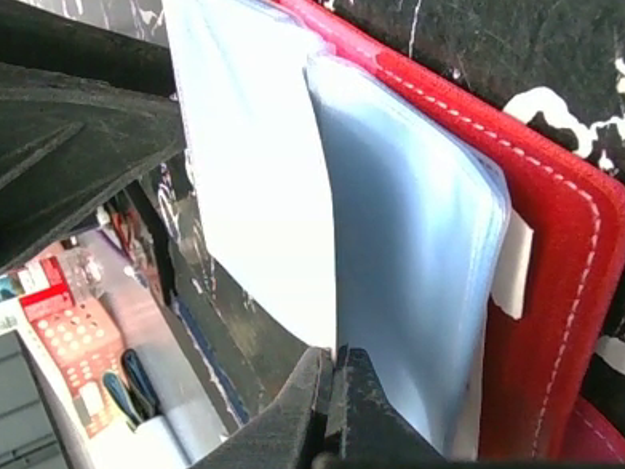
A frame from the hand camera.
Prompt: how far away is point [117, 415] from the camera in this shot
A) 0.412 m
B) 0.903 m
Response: B

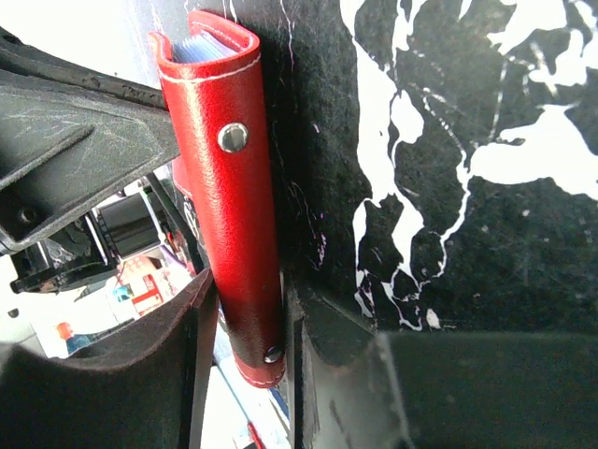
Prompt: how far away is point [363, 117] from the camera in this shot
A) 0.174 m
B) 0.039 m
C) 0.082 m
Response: C

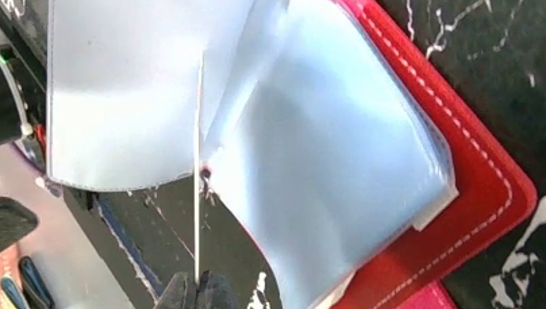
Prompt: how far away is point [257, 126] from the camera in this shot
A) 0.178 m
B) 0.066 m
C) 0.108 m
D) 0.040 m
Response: A

